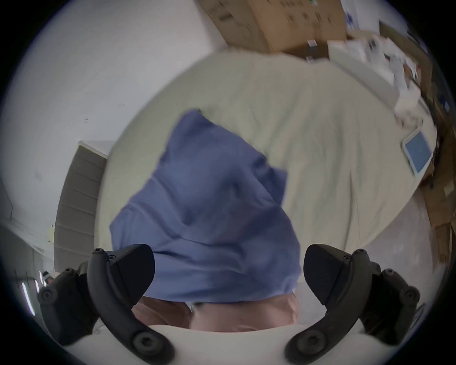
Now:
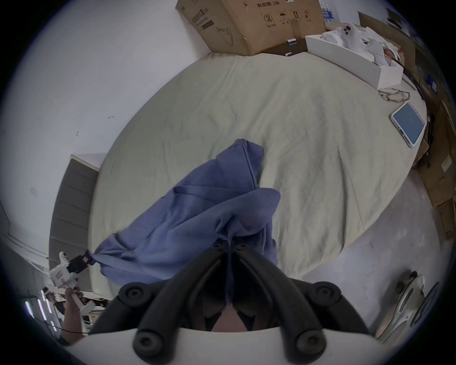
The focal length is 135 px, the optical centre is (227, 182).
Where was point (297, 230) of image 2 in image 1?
[307, 242]
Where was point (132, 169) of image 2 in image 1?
[144, 162]
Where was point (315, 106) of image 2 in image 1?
[334, 126]
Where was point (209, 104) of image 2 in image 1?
[228, 106]
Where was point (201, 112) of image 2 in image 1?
[221, 113]
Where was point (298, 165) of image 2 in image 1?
[314, 184]
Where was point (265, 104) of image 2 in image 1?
[287, 116]
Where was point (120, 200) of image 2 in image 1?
[130, 194]
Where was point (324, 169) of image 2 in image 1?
[336, 191]
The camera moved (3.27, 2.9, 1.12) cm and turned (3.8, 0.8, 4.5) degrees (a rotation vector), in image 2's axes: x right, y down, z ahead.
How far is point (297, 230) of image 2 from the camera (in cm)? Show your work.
Match in image 1: (307, 242)
Lens distortion: too large to triangulate
Depth by eye: about 14.3 cm
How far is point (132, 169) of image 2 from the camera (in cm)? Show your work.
Match in image 1: (144, 162)
Lens distortion: too large to triangulate
Depth by eye: about 39.8 cm
